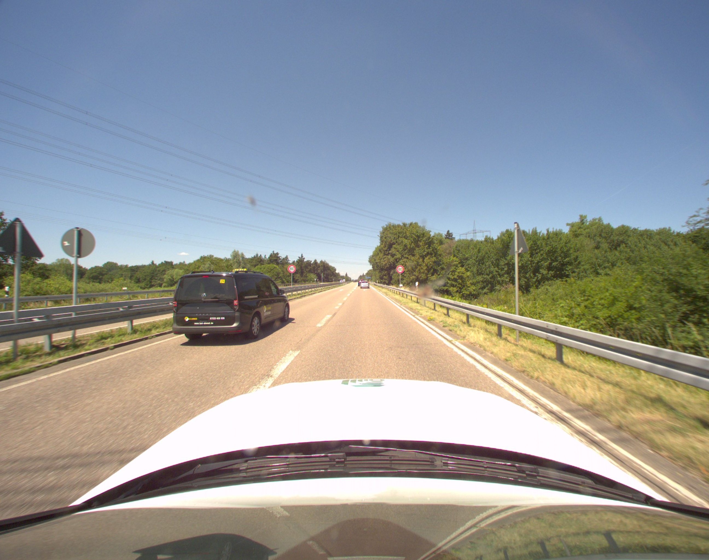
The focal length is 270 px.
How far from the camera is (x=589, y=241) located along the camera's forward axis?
66414 millimetres

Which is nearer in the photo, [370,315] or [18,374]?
[18,374]

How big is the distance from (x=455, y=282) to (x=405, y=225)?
19870mm

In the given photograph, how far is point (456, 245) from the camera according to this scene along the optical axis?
63.5m

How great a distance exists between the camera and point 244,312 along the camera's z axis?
21.3ft

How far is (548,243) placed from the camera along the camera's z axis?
55.9 meters

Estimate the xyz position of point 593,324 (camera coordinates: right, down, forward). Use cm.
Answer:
(530, 103, 602)

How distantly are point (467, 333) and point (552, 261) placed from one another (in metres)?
56.7

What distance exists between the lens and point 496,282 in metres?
59.5

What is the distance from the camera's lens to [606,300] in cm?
612

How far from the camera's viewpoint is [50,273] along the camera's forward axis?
34244 millimetres

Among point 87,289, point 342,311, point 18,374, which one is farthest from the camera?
point 87,289

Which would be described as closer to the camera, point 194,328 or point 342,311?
point 194,328

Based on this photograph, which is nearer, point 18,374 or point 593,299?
point 18,374

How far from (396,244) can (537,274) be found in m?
30.1

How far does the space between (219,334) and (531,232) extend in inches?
2737

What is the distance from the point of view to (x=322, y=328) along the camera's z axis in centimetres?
861

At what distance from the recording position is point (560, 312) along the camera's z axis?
22.3 feet

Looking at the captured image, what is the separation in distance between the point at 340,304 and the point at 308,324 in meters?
7.76

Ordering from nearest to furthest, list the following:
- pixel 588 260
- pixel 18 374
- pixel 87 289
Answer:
pixel 18 374 < pixel 87 289 < pixel 588 260

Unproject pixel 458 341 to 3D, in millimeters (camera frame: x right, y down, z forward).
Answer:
(2439, 1545, 6545)

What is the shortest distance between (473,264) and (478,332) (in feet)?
175

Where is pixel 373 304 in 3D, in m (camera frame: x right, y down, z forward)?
(0.88, 1.63, 16.87)
